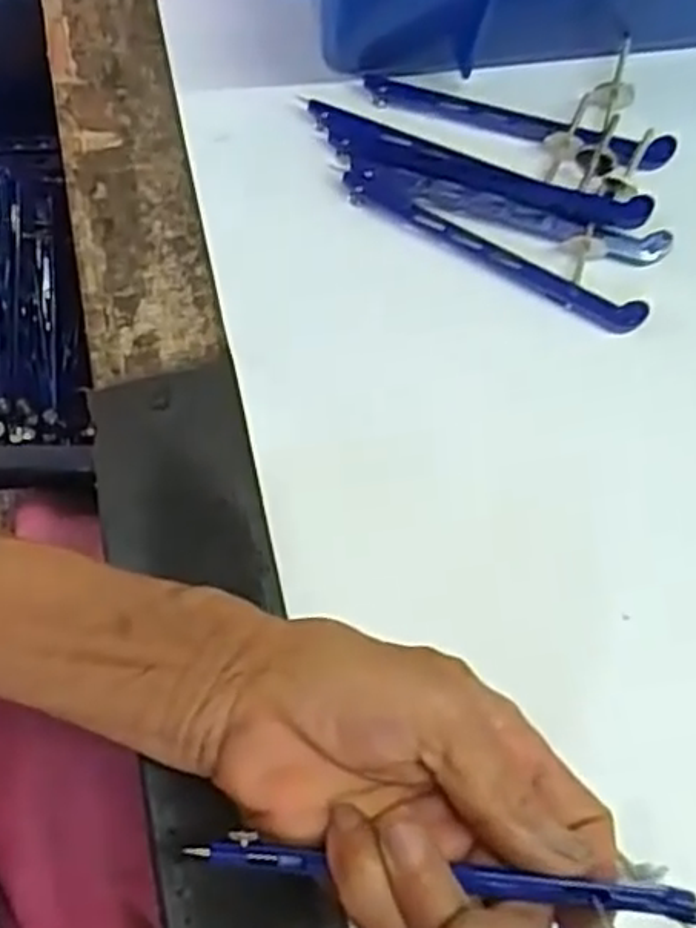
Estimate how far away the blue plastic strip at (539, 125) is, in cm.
35.7
